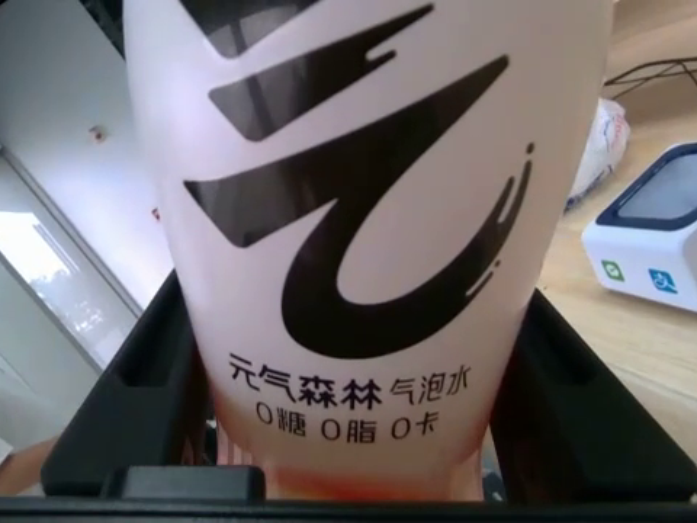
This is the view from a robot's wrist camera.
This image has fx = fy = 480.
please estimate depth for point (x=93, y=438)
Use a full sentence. The camera is separated from point (x=93, y=438) by 2.6 inches.
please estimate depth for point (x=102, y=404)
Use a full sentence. The camera is separated from point (x=102, y=404) by 2.9 inches.
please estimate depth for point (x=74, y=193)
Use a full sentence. The camera is separated from point (x=74, y=193) by 119.0 inches.
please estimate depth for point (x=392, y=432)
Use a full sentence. The camera is separated from point (x=392, y=432) by 3.1 inches.
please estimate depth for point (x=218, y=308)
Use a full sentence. The camera is separated from point (x=218, y=308) by 2.8 inches.
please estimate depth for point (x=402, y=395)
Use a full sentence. The camera is separated from point (x=402, y=395) by 2.9 inches.
